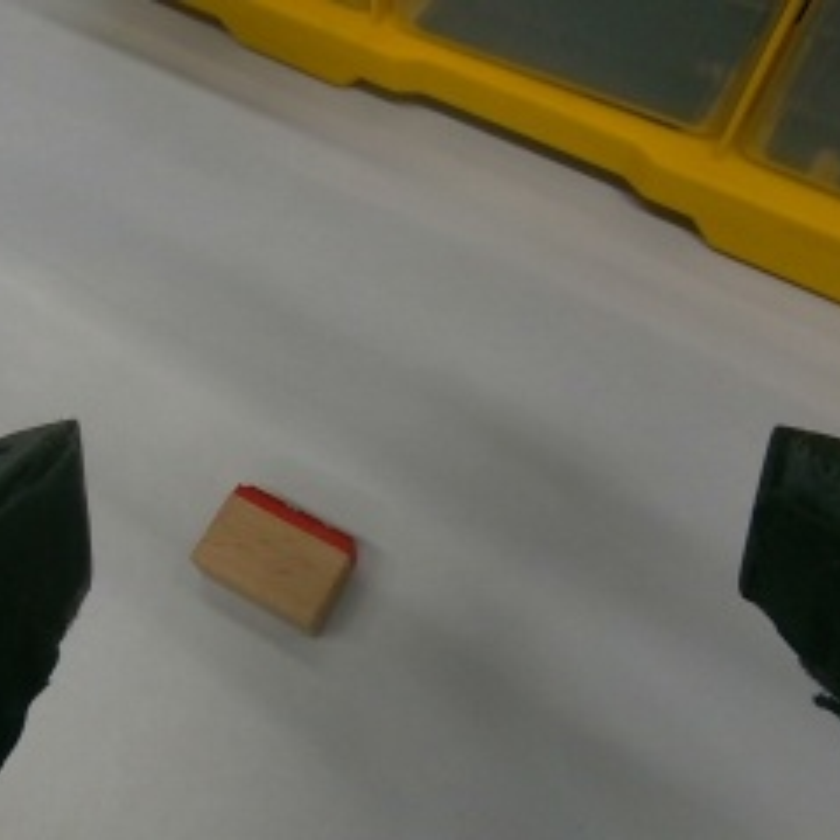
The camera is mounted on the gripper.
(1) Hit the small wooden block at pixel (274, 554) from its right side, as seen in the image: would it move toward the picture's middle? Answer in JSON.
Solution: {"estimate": "no"}
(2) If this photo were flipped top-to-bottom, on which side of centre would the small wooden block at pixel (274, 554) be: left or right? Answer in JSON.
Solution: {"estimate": "left"}
